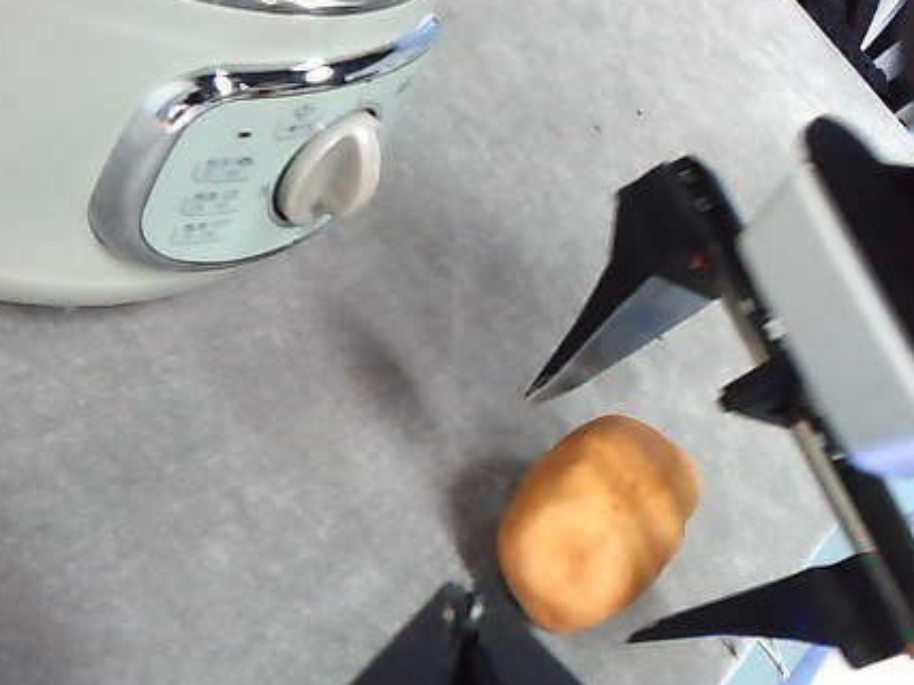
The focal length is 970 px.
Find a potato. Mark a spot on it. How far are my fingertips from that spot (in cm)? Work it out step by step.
Where the fingertips would meet: at (462, 614), depth ~ 13.3 cm
Potato: at (598, 514), depth ~ 33.2 cm
Ahead = object depth - fingertip depth = 33.2 - 13.3 = 19.9 cm
Right of the fingertips ~ 4.6 cm
Down from the fingertips ~ 0.6 cm
Distance = sqrt(ahead**2 + right**2 + down**2) = sqrt(19.9**2 + 4.6**2 + 0.6**2) = 20.4 cm
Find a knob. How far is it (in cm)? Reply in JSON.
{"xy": [330, 180], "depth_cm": 29.0}
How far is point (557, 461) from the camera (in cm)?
34.5
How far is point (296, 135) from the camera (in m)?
0.266
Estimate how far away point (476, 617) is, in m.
0.118
